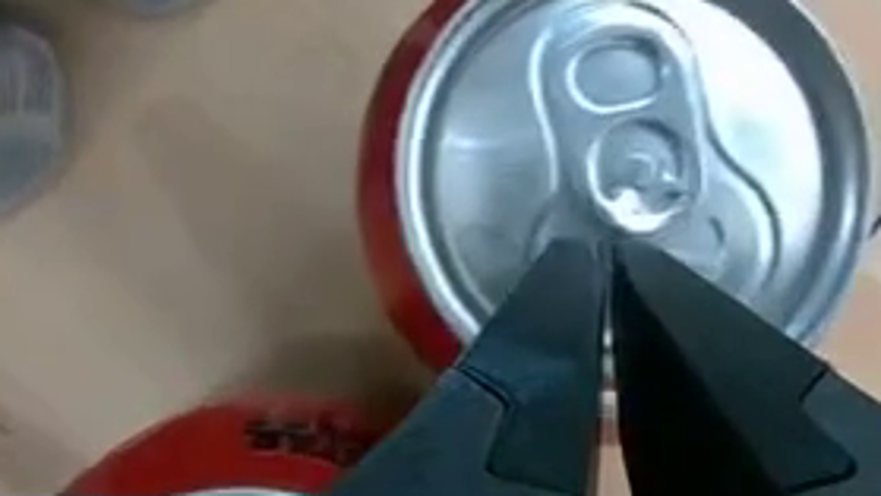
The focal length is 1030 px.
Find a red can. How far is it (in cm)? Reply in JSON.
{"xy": [263, 447], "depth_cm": 12.1}
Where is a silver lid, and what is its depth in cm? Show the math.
Location: (636, 108)
Edges: (399, 135), (866, 140)
Size in the image = √((866 - 399)² + (140 - 135)²) = 467 px
True size ≈ 5.5 cm
Depth = focal length · true size / size in the image = 1030 · 5.5 / 467 = 12.1 cm
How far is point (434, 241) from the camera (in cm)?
11.5
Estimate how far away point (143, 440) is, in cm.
12.4
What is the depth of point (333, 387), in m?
0.228
